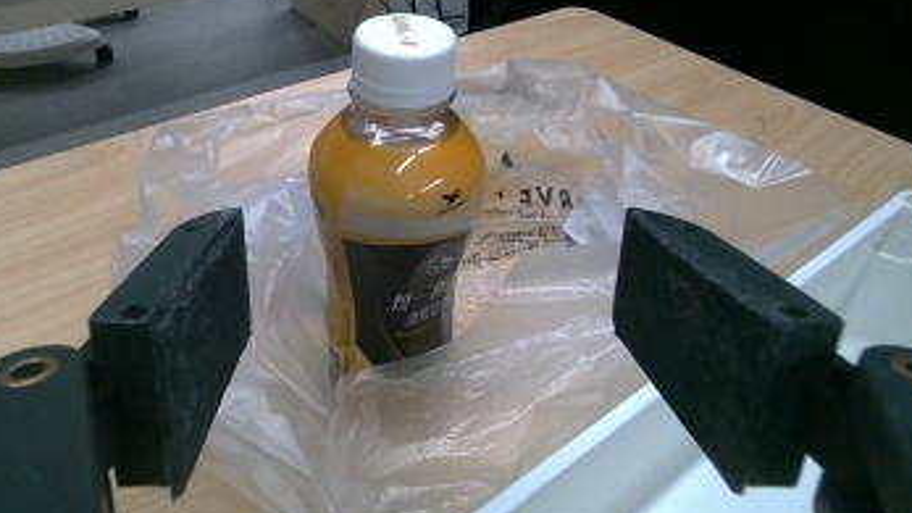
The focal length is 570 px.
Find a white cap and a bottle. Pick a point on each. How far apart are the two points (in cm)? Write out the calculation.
White cap: at (403, 69), depth ≈ 15.3 cm
Bottle: at (398, 161), depth ≈ 16.6 cm
Offset in the image plane ≈ 2.4 cm
Depth offset = 16.6 - 15.3 = 1.3 cm
Straight-line distance = sqrt(offset in the image plane^2 + depth offset^2) = sqrt(2.4^2 + 1.3^2) = 2.7 cm
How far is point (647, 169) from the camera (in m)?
0.312
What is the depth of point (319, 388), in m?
0.189
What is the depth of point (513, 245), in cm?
32.2
